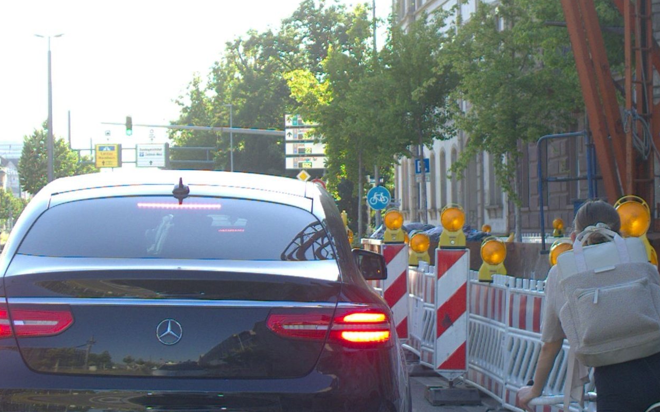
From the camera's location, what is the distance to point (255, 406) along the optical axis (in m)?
7.02

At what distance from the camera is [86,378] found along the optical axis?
698 centimetres

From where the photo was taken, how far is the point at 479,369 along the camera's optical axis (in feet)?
50.6

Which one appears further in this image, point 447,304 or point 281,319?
point 447,304

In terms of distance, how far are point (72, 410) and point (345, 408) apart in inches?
41.5

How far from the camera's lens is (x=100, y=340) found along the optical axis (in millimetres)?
7041

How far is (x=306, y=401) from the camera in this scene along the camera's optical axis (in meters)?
7.02

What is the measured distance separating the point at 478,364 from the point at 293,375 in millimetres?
8550

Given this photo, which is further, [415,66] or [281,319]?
[415,66]

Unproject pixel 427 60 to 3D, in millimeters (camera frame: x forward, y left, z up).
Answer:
(41734, -2217, 3314)

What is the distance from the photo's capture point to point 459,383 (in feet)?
57.1

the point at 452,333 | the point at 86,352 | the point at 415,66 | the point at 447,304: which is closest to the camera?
the point at 86,352

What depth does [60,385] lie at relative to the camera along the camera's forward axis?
7022 millimetres

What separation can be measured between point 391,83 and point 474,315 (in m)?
28.6

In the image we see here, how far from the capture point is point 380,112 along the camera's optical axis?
143ft

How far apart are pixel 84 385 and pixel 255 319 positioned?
70 centimetres

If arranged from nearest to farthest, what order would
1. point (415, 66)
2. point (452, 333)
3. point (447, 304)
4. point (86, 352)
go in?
point (86, 352) < point (452, 333) < point (447, 304) < point (415, 66)

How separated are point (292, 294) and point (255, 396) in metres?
0.42

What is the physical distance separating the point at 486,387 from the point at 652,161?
8.17 ft

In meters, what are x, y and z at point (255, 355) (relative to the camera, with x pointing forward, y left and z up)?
(7.00, 0.29, -0.57)

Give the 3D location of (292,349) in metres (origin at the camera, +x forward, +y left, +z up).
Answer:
(6.97, 0.15, -0.55)

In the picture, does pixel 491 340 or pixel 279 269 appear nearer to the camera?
pixel 279 269

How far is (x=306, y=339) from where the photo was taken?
7.07m
